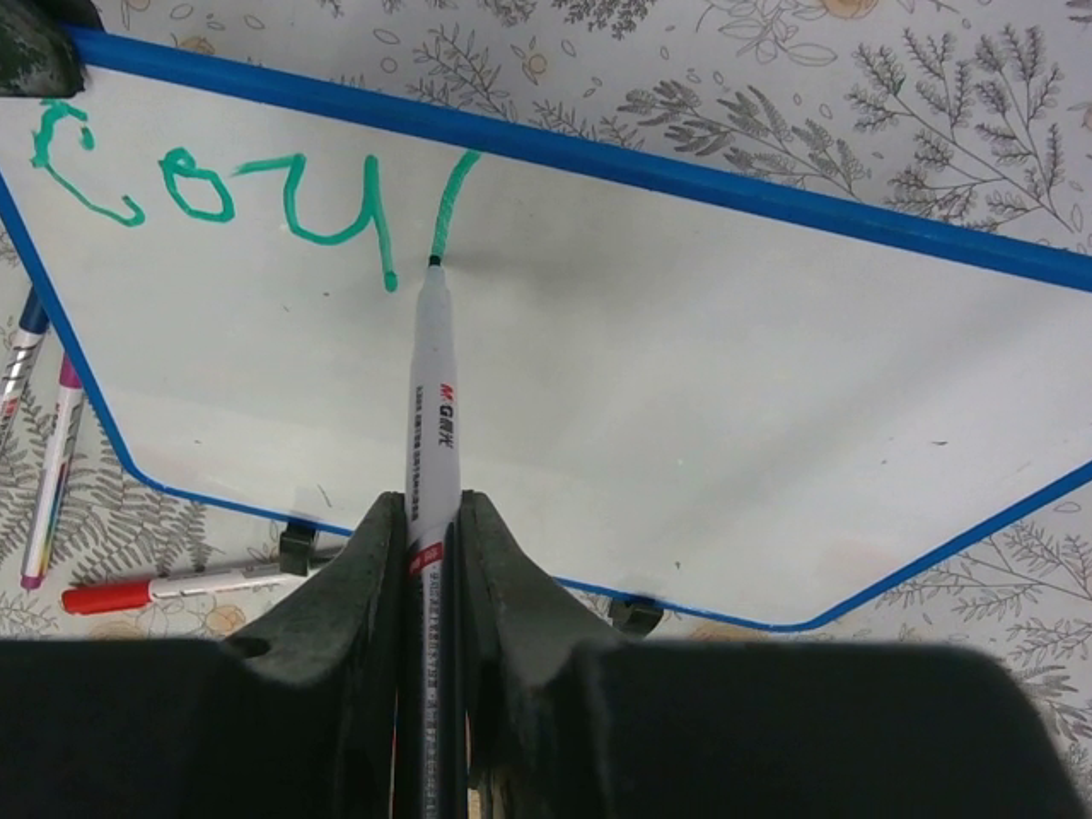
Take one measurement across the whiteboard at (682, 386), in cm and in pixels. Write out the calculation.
Physical size ≈ 29.7 cm
Edge pixels: (10, 233), (1085, 479)
Size in the image = √((1085 − 10)² + (479 − 233)²) = 1103 px
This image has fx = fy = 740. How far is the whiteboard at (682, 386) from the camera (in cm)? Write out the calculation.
Depth = focal length × physical size ÷ size in the image = 740 × 29.7 ÷ 1103 = 19.9 cm
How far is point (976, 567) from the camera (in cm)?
34.0
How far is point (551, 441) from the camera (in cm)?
23.3
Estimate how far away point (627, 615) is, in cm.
32.8
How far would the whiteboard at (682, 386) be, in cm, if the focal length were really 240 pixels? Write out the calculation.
Depth = focal length × physical size ÷ size in the image = 240 × 29.7 ÷ 1103 = 6.5 cm
